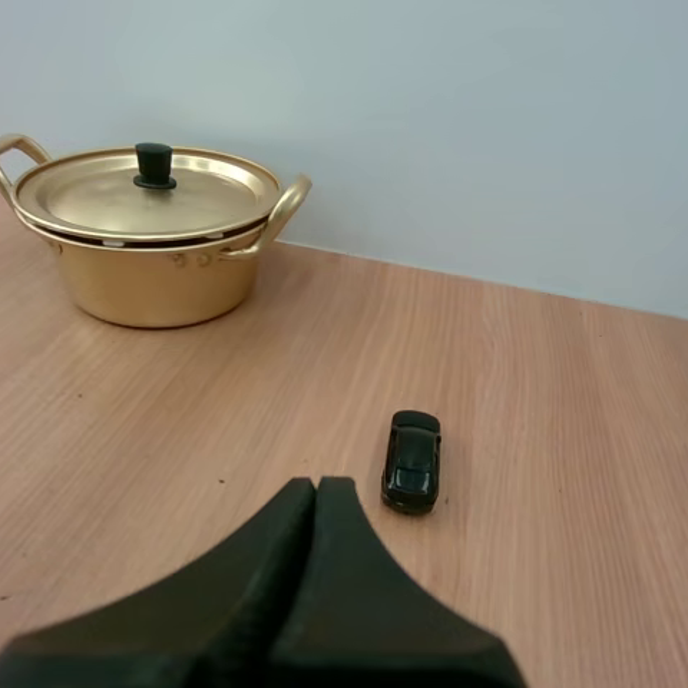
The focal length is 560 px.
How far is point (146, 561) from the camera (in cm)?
23.4
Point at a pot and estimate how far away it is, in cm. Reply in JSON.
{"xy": [151, 251], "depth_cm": 31.7}
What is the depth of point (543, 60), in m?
0.39
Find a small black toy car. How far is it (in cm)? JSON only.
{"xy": [413, 457], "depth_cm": 27.6}
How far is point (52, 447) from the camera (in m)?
0.28
